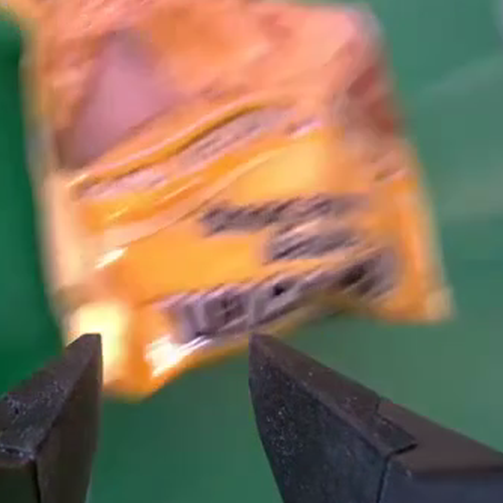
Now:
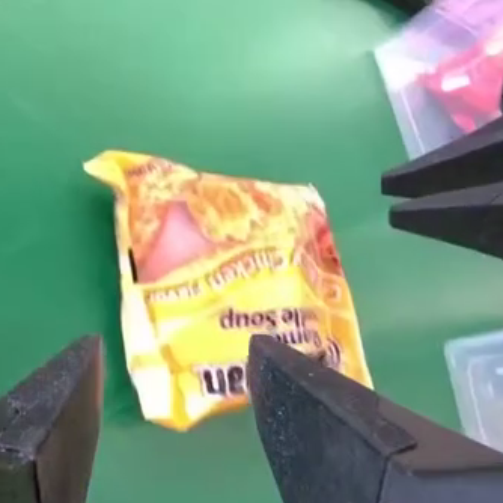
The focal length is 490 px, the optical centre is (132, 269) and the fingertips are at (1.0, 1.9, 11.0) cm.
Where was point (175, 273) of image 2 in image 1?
[123, 150]
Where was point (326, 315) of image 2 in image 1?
[377, 201]
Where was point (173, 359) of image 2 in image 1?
[132, 287]
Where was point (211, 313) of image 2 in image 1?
[186, 213]
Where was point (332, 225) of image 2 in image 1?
[393, 63]
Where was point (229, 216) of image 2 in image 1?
[212, 51]
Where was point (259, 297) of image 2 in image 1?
[265, 182]
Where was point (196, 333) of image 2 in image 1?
[164, 245]
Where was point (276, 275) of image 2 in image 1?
[293, 145]
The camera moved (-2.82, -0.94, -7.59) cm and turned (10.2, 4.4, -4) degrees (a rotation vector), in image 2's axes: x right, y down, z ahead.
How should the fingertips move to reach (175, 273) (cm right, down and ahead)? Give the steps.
Match in image 1: (123, 150)
Lens distortion: small
Without the rotation = (123, 150) rotated by (-10.2, -4.4, 4) degrees = (91, 238)
Shift in x = 91 − 175 = -84 px
Pixels from centre = 91 − 132 = -41 px
Depth = (focal length × move right − pixels from centre × move ahead) ÷ shift = (490 × (-2.82) − (-41) × (-7.59)) ÷ (-84) = (-1381.8 − 311.19) ÷ (-84) = -1692.99 ÷ (-84) = 20.2 cm
Right of the camera = (x − centre x) × depth ÷ focal length = (175 − 132) × 20.2 ÷ 490 = 1.8 cm
Down from the camera = (y − centre y) × depth ÷ focal length = (273 − 269) × 20.2 ÷ 490 = 0.2 cm
Offset = (right, down, depth) − fingertips = (1.8, 0.2, 20.2) − (1.0, 1.9, 11.0) = (0.8, -1.7, 9.2) cm
Between the fingers? no
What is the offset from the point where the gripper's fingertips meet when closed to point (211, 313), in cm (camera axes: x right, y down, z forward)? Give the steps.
Match in image 1: (186, 213)
Lens distortion: small
Without the rotation = (186, 213) rotated by (-10.2, -4.4, 4) degrees = (149, 303)
Shift in x = 149 − 211 = -62 px
Pixels from centre = 149 − 132 = 17 px
Depth = (focal length × move right − pixels from centre × move ahead) ÷ shift = (490 × (-2.82) − 17 × (-7.59)) ÷ (-62) = (-1381.8 − (-129.03)) ÷ (-62) = -1252.77 ÷ (-62) = 20.2 cm
Right of the camera = (x − centre x) × depth ÷ focal length = (211 − 132) × 20.2 ÷ 490 = 3.3 cm
Down from the camera = (y − centre y) × depth ÷ focal length = (313 − 269) × 20.2 ÷ 490 = 1.8 cm
Offset = (right, down, depth) − fingertips = (3.3, 1.8, 20.2) − (1.0, 1.9, 11.0) = (2.3, -0.1, 9.2) cm
Between the fingers? no
